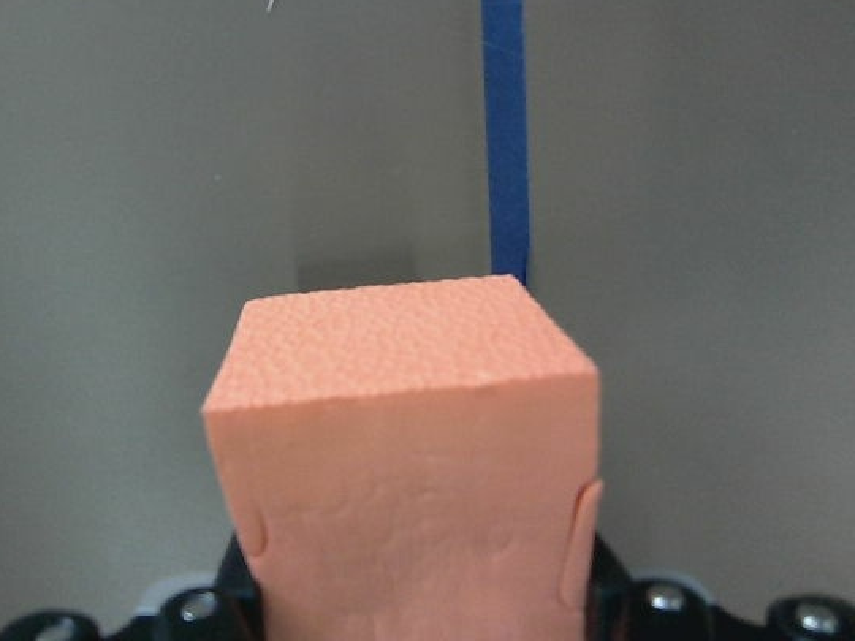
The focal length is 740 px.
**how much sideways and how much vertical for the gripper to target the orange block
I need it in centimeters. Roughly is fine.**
Left by 0cm, up by 4cm.

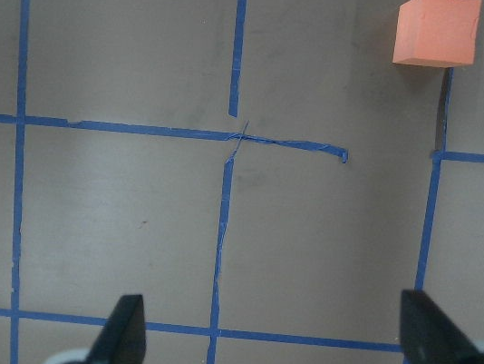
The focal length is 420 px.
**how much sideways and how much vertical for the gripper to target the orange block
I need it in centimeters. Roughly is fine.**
Right by 18cm, up by 15cm.

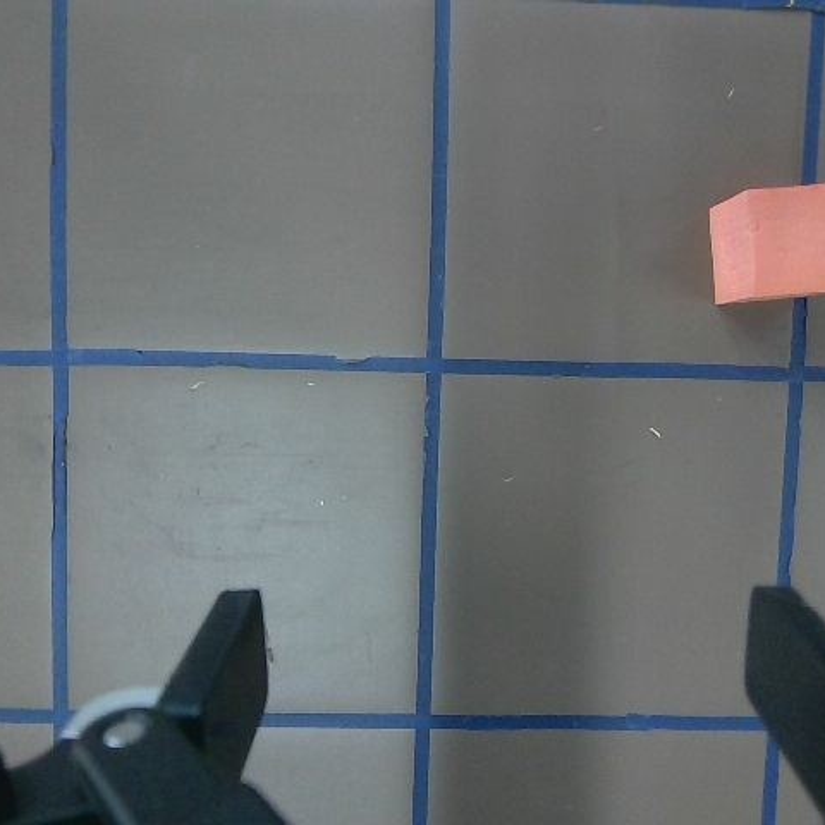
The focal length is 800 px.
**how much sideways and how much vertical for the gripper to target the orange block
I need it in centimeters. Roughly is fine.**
Right by 17cm, up by 7cm.

